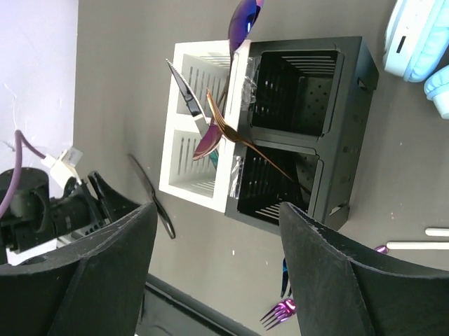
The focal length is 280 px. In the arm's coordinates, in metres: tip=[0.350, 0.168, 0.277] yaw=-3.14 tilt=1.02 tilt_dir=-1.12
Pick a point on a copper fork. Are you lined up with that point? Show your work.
Copper fork: at (231, 134)
Where the gripper would land, going straight down: (332, 186)
Offset right in the picture ≈ -0.061 m
Offset up in the picture ≈ 0.055 m
Picture right, in the arm's axes = (cos(yaw), sin(yaw)) = (cos(-3.14), sin(-3.14)) = (-1.000, -0.002)
Picture up, in the arm's axes = (-sin(yaw), cos(yaw)) = (0.002, -1.000)
Move = offset right · picture right + offset up · picture up = -0.061 · (-1.000, -0.002) + 0.055 · (0.002, -1.000) = (0.061, -0.055) m
New position = tip + move = (0.350, 0.168) + (0.061, -0.055) = (0.411, 0.113) m
Length of the move = √(0.061² + (-0.055)²) = 0.082 m
Lined up (within 0.02 m)? 0.082 ≥ 0.02, so no
